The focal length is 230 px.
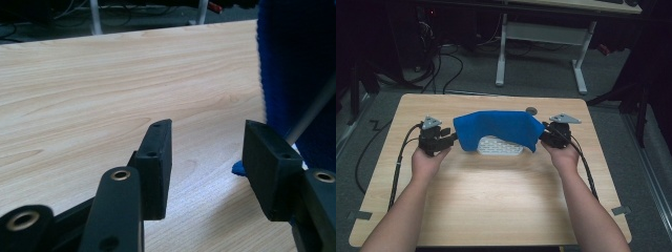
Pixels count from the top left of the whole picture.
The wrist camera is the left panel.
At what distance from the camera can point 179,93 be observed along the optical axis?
0.871 ft

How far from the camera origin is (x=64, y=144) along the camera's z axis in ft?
0.678

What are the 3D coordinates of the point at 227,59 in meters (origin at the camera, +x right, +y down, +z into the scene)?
(0.086, -0.097, 0.324)

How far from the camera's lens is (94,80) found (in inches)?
10.47

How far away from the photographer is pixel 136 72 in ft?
0.926

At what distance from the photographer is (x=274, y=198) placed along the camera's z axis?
0.074 m

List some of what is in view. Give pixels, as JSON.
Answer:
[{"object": "towel", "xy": [319, 79]}]

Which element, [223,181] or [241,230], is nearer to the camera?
[241,230]

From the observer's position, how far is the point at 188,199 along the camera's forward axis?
0.181 metres

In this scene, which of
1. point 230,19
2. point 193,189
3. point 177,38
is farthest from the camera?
point 230,19

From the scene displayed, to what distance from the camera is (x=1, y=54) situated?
28.0cm

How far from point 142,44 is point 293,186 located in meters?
0.299

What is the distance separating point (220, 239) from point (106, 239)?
137mm

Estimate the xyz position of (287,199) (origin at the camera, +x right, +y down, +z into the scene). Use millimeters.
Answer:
(40, 25, 73)

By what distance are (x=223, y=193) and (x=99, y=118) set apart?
0.137 m

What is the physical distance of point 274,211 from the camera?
75 millimetres

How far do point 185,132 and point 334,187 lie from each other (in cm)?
17.0

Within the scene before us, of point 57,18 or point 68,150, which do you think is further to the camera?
point 57,18
